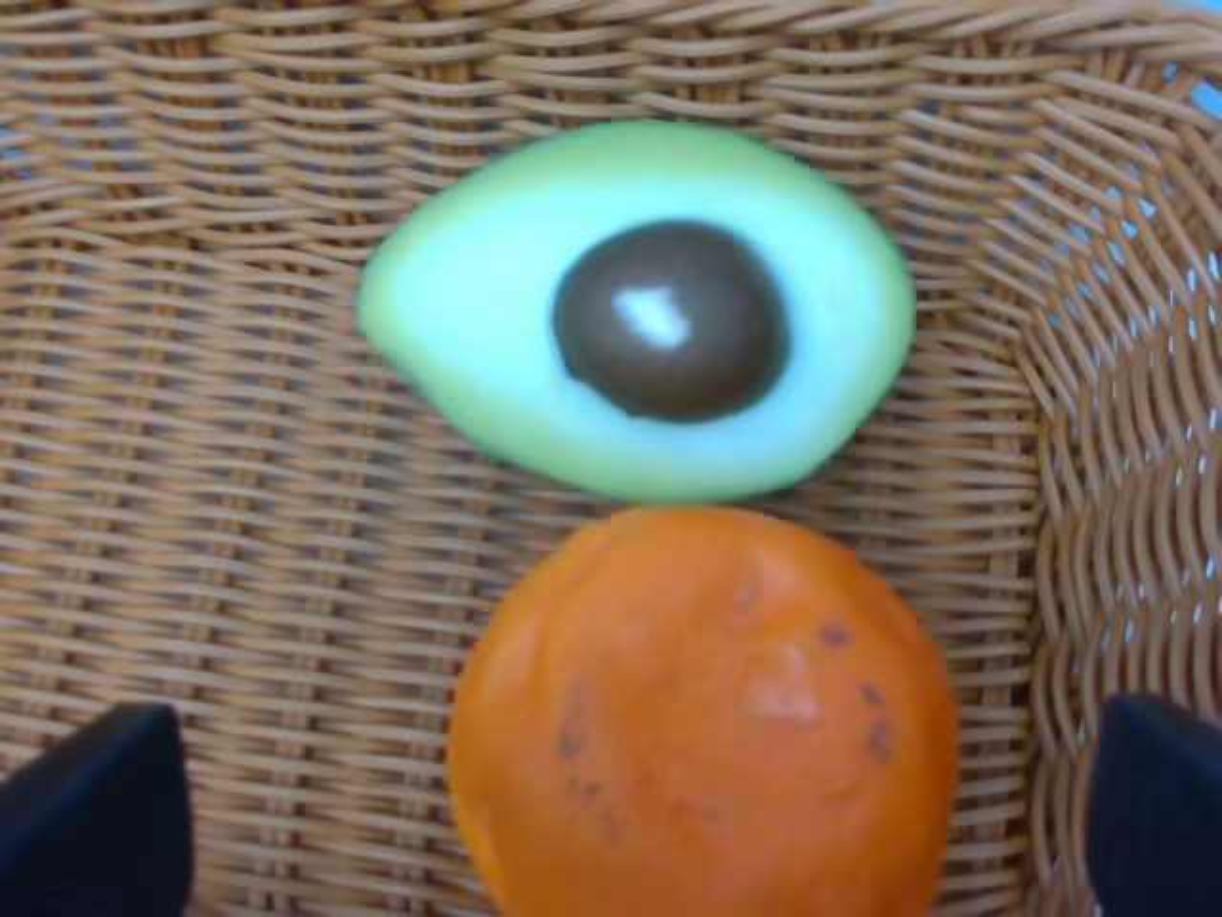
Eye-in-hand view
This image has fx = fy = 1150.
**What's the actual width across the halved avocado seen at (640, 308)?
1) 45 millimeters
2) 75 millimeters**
2

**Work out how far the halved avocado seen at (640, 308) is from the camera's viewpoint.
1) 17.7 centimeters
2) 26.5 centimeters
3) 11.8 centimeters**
1

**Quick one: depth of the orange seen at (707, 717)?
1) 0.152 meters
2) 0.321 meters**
1

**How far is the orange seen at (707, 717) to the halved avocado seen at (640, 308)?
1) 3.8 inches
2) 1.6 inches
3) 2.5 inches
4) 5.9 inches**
3

